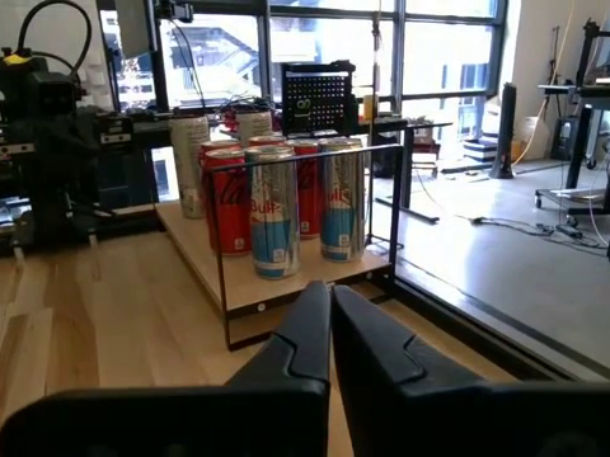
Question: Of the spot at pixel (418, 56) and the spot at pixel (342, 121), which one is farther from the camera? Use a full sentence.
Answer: Between the spot at pixel (418, 56) and the spot at pixel (342, 121), the one that lies farther from the camera is the spot at pixel (418, 56).

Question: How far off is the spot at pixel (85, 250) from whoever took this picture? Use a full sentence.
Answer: The range from the camera to the spot at pixel (85, 250) is 65cm.

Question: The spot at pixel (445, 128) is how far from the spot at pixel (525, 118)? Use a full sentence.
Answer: The spot at pixel (445, 128) lies at a distance from the spot at pixel (525, 118) of about 100cm.

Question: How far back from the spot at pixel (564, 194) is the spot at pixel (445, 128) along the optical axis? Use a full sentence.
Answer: Relative to the camera, the spot at pixel (445, 128) is deeper than the spot at pixel (564, 194) by 151cm.

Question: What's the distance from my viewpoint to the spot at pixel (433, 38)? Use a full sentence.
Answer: The depth at the spot at pixel (433, 38) is 439cm.

